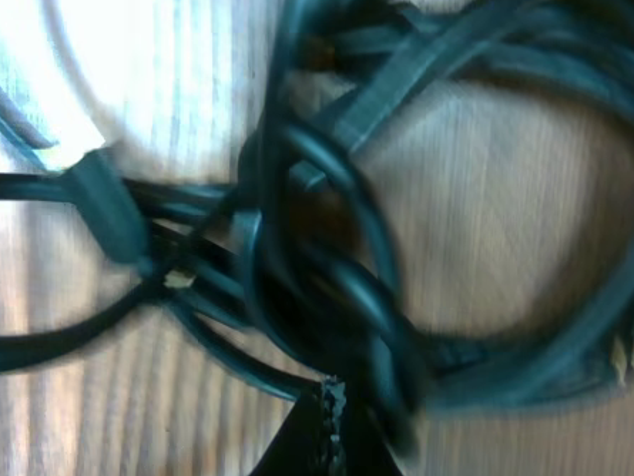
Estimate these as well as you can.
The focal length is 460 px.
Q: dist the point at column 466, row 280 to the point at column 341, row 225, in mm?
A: 39 millimetres.
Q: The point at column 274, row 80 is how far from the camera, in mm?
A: 118 millimetres.
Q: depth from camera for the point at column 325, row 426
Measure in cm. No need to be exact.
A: 8 centimetres.
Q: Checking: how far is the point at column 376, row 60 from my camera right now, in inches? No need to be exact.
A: 4 inches.
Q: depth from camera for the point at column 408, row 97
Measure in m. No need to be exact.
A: 0.11 metres.
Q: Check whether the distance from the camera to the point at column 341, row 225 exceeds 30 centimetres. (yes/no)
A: No.
